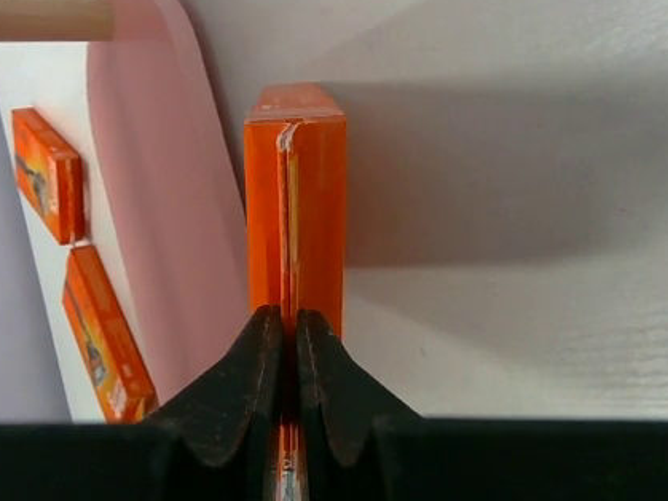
Is distance camera to the spot at pixel x=212, y=423 smaller than 5cm?
no
Say whether the spot at pixel x=180, y=13 is located less than 20cm from the camera that shot this.
no
What distance is the spot at pixel x=589, y=120 from the camera at? Report lengths in centimeters.
Maybe 20.2cm.
distance from camera to the spot at pixel x=552, y=382? Report lengths in centimeters.
Roughly 23.2cm from the viewpoint.
Distance of the spot at pixel x=42, y=90 from the lens? Report lengths in centimeters.
67.7cm.
